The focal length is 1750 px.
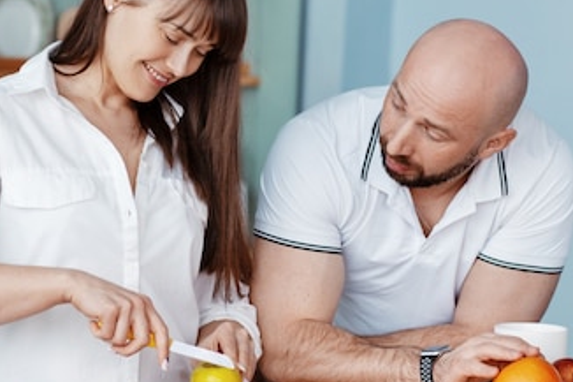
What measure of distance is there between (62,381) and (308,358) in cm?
40

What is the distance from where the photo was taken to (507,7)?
15.3 feet

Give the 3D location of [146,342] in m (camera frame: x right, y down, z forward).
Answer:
(-0.18, 0.19, 2.25)

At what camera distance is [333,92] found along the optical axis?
4.84 metres

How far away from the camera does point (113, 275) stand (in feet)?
8.42

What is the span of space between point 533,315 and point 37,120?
94 cm

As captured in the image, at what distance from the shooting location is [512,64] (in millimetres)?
2808

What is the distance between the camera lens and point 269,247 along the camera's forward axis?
112 inches

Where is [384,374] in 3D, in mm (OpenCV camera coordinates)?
(150, 280, 2698)

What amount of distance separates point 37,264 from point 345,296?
652 millimetres

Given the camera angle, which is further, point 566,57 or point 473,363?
point 566,57

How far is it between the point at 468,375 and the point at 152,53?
2.18 ft

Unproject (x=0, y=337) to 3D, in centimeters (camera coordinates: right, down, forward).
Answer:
(-42, 21, 256)

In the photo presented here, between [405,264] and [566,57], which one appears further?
[566,57]

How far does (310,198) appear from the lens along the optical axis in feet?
9.26

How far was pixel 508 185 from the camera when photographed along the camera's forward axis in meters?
2.93

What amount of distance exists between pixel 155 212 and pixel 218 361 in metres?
0.30

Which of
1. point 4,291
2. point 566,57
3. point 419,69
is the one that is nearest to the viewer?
point 4,291

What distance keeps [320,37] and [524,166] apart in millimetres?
1977

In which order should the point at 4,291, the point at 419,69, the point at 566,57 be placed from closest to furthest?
1. the point at 4,291
2. the point at 419,69
3. the point at 566,57

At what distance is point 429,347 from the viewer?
2840mm

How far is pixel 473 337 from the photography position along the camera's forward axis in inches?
107

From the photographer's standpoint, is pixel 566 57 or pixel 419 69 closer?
pixel 419 69
